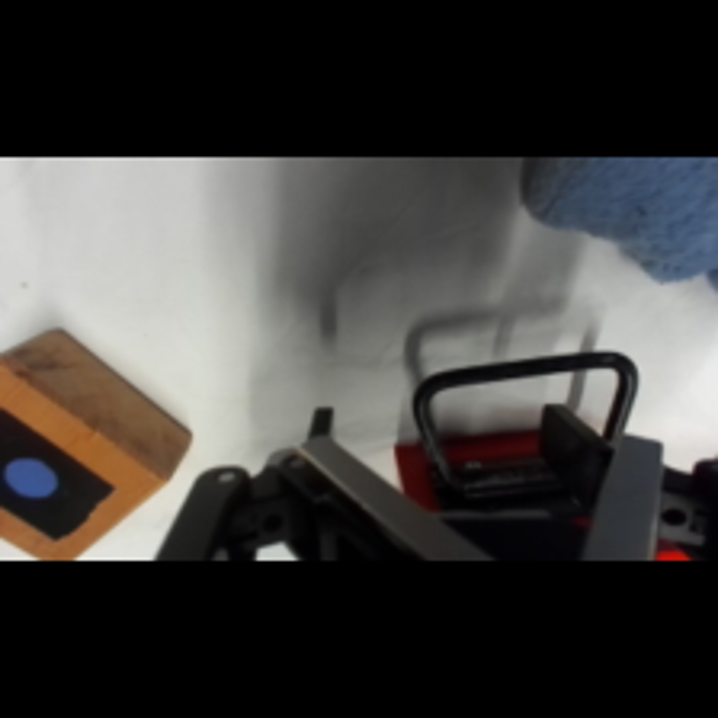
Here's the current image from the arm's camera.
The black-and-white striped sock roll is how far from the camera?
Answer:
I don't see a black-and-white striped sock roll.
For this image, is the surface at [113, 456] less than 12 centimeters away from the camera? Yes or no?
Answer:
No.
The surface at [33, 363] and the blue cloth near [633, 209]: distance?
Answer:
25.7 centimeters.
